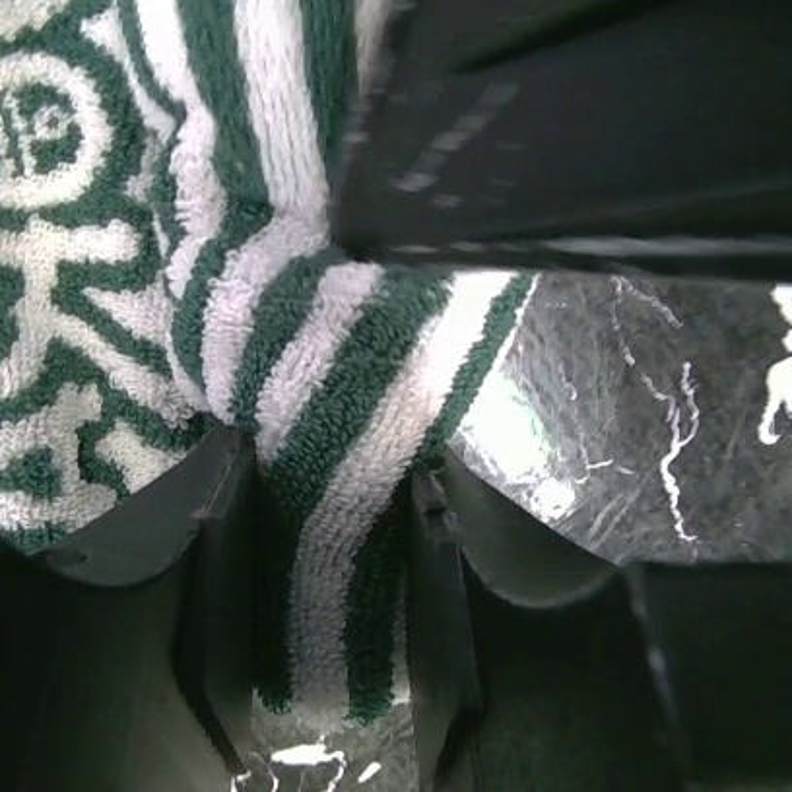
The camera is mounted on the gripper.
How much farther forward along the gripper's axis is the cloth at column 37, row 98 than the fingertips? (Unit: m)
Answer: 0.043 metres.
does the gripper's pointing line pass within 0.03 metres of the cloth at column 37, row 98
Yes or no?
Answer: No.
